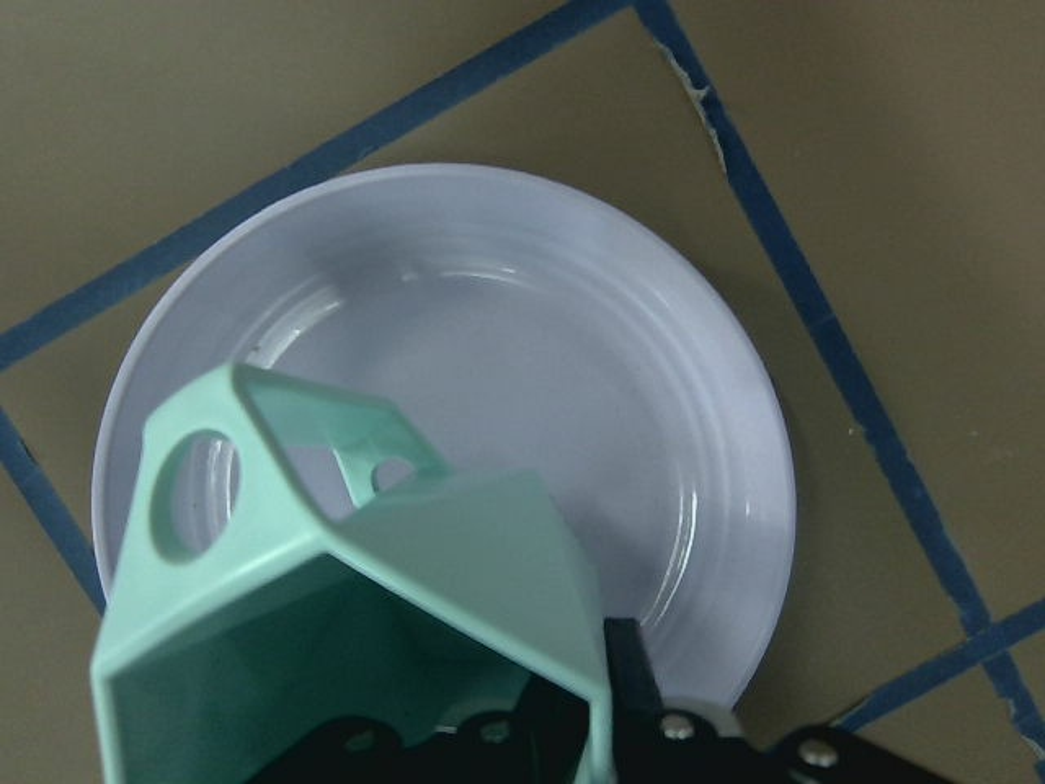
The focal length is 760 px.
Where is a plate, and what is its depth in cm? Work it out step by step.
Location: (539, 334)
Opposite edges: (132, 346), (791, 472)
Span in pixels = sqrt((791 - 132)**2 + (472 - 346)**2) = 671 px
True span ~ 19.2 cm
Depth = focal length * true span / span in pixels = 760 * 19.2 / 671 = 21.7 cm
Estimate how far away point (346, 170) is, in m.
0.22
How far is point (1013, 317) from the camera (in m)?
0.23
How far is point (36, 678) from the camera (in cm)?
24.4
